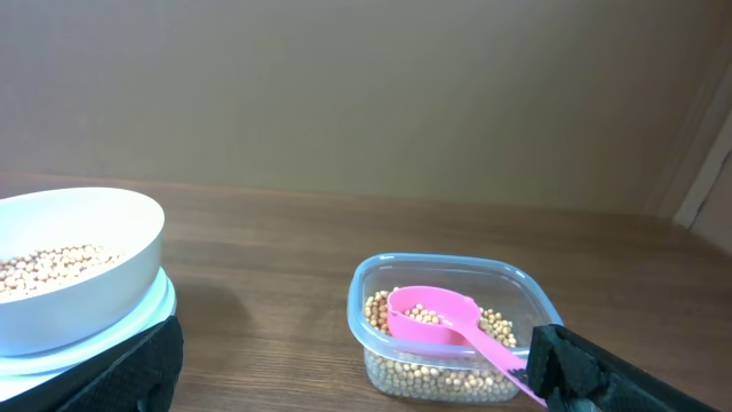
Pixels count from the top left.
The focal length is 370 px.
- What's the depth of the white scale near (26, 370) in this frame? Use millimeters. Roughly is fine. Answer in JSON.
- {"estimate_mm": 235}
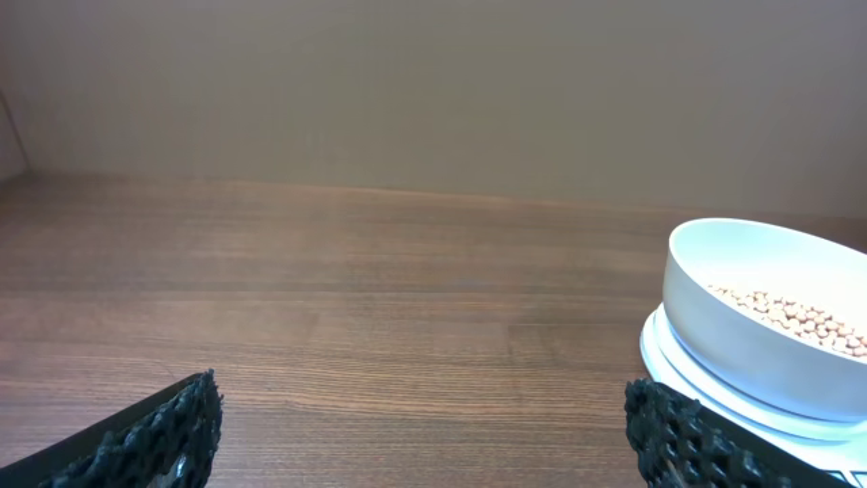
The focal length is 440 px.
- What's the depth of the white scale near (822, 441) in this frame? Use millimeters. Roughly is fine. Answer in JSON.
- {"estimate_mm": 264}
